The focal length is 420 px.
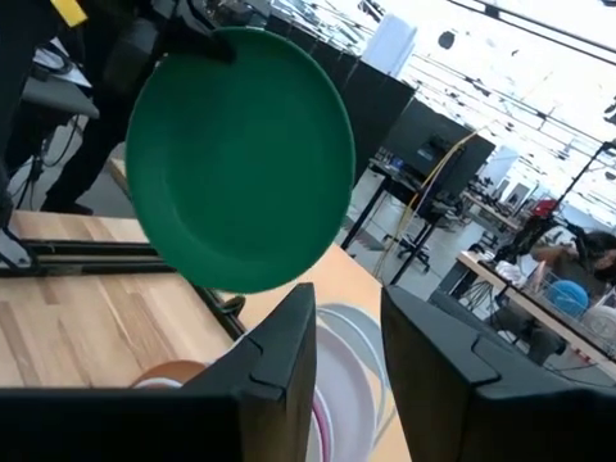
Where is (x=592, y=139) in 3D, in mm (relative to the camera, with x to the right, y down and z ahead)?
(3202, -1033, 4598)

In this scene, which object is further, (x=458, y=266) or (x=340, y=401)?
(x=458, y=266)

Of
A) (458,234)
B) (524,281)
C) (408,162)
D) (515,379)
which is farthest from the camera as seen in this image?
(458,234)

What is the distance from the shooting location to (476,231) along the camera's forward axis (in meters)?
4.68

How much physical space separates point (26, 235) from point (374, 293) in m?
0.96

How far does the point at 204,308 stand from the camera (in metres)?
0.80

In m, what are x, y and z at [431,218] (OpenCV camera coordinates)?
(0.868, -0.085, 2.895)

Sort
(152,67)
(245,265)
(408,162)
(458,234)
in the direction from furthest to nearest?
(458,234) > (408,162) > (245,265) > (152,67)

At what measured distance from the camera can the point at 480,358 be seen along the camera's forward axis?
66 millimetres

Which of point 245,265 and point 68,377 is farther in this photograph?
point 68,377

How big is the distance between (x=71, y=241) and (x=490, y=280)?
2.25m

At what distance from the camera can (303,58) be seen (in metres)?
0.38

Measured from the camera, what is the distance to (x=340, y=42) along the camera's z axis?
539.4 cm

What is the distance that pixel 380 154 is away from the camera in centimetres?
315.9

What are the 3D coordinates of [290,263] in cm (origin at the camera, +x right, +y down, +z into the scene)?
(-1.8, 3.4, 42.8)

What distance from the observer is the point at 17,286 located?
0.61 meters

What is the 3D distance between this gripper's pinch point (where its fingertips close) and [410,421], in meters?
0.03

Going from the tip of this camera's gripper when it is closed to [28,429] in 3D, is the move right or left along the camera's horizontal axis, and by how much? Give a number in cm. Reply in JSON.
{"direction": "left", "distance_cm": 3.5}

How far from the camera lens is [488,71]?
193.05 inches

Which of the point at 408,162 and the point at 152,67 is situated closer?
the point at 152,67

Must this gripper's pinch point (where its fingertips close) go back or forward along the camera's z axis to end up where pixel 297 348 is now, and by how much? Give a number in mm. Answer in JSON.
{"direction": "back", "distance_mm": 40}

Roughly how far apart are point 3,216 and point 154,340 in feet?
0.90

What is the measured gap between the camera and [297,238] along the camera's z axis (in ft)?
1.39

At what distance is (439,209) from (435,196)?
10.4 cm

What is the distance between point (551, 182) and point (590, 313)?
3155 mm

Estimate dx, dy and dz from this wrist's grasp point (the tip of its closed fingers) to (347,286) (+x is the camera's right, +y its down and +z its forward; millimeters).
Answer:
(108, 152, 1159)
